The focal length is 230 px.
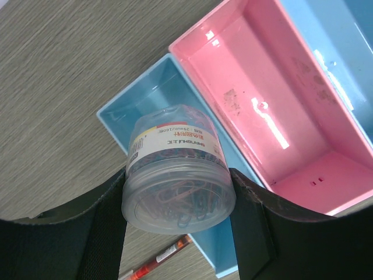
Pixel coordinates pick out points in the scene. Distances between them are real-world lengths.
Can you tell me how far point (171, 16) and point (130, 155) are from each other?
164 millimetres

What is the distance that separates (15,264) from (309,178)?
0.224m

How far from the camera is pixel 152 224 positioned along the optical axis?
0.116 metres

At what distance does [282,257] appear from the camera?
68 mm

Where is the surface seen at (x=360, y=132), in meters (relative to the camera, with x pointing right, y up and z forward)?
(0.118, 0.006, 0.154)

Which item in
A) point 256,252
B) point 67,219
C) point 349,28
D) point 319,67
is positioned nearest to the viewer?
point 67,219

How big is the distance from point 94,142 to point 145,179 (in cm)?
18.1

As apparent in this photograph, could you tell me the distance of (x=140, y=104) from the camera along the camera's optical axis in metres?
0.239

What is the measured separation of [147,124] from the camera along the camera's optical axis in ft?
0.414

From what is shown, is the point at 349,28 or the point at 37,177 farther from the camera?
the point at 37,177

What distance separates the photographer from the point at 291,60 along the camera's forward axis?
17.9cm

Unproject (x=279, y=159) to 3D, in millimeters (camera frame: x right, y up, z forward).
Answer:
(95, -18, 234)

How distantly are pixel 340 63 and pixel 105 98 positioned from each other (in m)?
0.233

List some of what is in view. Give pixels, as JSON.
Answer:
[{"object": "clear round tub", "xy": [177, 169]}]

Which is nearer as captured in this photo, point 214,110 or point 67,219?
point 67,219

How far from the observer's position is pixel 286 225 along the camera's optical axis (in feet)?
0.211

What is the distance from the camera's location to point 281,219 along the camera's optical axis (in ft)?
0.220

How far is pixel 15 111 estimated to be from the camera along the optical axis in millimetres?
260
